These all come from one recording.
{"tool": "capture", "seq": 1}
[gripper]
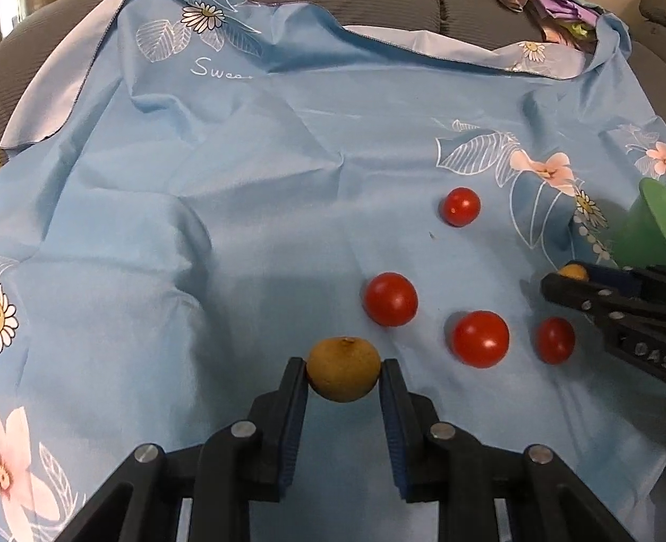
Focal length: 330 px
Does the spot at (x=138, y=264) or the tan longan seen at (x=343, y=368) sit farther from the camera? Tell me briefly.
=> Looks like the spot at (x=138, y=264).
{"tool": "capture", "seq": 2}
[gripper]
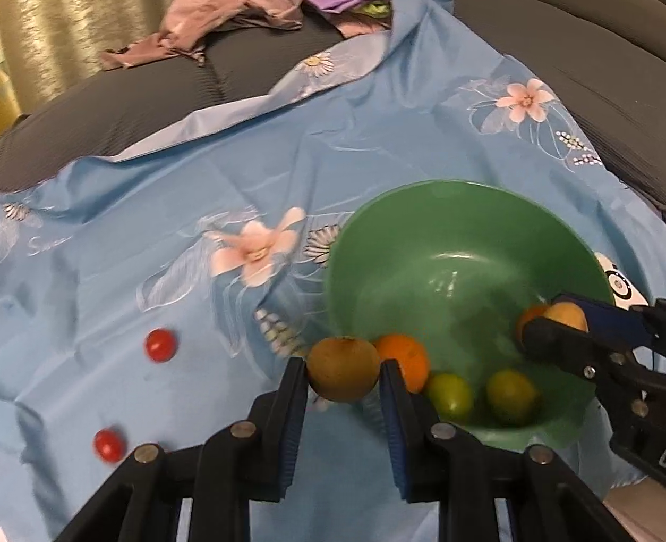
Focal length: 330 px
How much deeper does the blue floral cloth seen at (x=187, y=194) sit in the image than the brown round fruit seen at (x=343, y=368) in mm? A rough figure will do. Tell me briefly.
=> Around 297 mm deeper.
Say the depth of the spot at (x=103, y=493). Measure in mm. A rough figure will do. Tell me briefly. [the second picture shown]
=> It's 47 mm away.
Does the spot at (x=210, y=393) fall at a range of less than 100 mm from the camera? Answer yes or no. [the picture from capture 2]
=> no
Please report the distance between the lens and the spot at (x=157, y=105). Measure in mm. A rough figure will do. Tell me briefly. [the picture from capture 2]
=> Around 433 mm.
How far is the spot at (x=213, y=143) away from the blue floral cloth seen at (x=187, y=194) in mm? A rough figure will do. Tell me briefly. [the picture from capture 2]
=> 142 mm or so.
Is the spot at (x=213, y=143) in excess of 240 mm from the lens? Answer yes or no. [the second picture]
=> yes
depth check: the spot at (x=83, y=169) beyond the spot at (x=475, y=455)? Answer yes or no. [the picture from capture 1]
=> yes
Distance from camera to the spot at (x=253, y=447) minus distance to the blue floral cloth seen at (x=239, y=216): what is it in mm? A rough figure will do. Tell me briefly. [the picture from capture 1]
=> Looks like -125 mm.
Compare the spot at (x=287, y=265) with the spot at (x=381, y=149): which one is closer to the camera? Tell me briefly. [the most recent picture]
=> The spot at (x=287, y=265) is closest.
